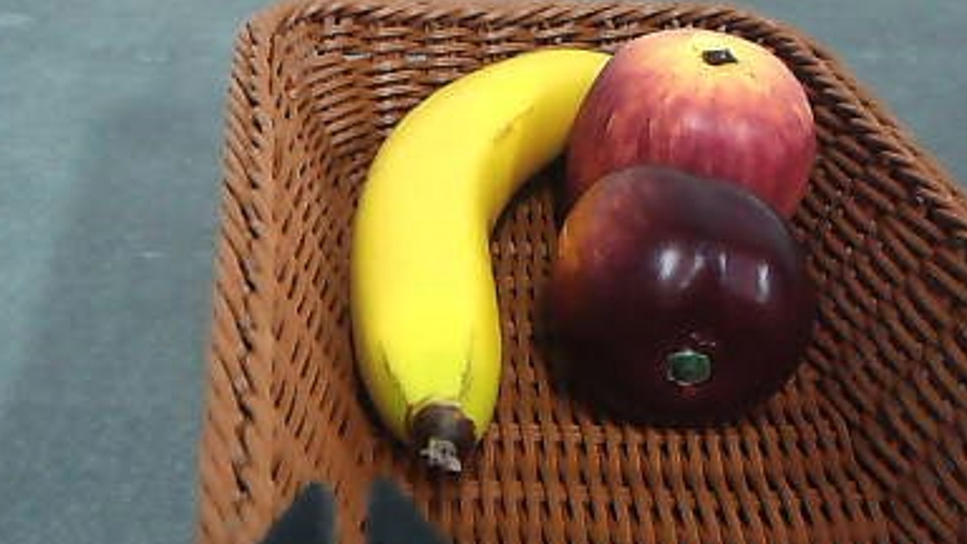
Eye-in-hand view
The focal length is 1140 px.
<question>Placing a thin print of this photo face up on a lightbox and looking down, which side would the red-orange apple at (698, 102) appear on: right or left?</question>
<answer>right</answer>
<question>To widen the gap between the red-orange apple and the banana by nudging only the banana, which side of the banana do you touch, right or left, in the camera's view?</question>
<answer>right</answer>
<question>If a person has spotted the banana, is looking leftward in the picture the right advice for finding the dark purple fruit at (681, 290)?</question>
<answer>no</answer>
